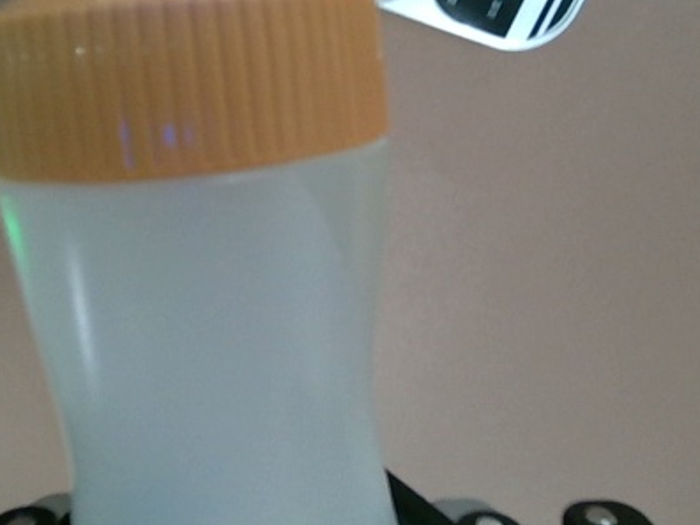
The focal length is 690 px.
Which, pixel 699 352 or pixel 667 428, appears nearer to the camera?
pixel 699 352

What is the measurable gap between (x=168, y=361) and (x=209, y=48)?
0.133ft

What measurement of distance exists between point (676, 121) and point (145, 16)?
247mm

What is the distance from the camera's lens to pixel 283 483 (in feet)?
0.323

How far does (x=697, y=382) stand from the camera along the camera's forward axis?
361mm

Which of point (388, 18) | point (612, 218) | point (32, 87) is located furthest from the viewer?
point (612, 218)

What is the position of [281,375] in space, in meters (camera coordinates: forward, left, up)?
(0.095, 0.009, -0.015)

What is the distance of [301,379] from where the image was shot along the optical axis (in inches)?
3.83

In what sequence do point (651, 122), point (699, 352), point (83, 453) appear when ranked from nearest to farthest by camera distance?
point (83, 453) < point (651, 122) < point (699, 352)

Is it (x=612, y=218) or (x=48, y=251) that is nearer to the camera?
(x=48, y=251)

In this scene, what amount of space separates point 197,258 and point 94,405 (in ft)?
0.089

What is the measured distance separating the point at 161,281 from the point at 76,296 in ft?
0.040

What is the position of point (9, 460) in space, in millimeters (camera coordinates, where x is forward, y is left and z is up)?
(460, 229, -133)

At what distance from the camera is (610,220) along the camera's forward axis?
0.301 meters

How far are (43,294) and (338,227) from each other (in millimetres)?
189

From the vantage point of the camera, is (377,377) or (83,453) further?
(377,377)

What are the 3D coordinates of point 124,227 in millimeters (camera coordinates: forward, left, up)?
(83, 28, 4)

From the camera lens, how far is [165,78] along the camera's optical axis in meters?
0.077

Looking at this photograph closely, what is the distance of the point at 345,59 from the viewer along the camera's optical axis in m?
0.089

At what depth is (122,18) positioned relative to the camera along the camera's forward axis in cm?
7.6

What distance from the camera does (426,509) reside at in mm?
123

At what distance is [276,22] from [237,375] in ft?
0.151

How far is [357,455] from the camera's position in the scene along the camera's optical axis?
0.365ft
